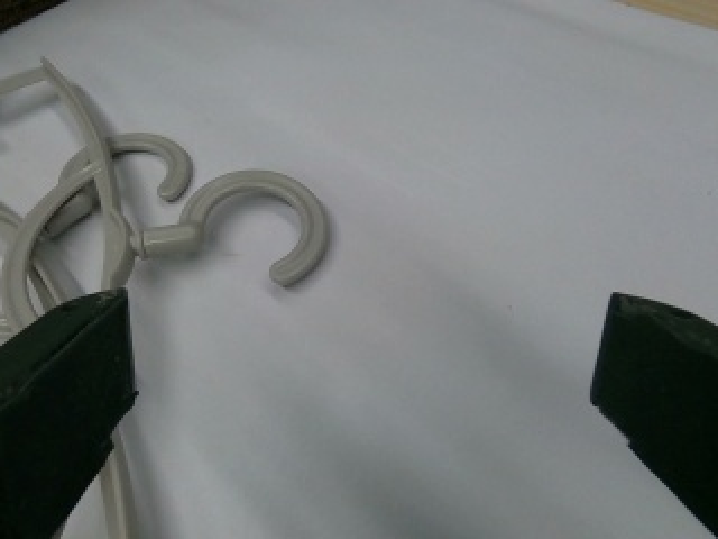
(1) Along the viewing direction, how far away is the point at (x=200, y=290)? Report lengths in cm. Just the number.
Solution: 20.7
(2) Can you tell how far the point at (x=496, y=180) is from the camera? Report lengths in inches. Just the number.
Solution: 9.6
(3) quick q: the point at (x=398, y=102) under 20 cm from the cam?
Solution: No.
